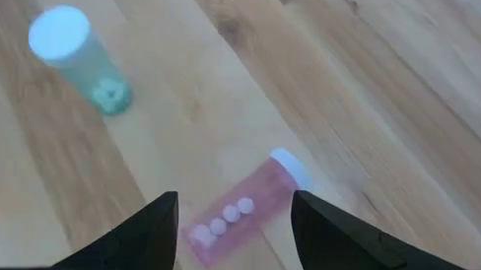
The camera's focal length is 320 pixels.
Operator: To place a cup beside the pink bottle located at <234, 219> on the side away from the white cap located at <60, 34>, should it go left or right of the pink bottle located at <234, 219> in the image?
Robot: right
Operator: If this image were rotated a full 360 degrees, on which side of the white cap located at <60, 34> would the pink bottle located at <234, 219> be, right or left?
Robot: right
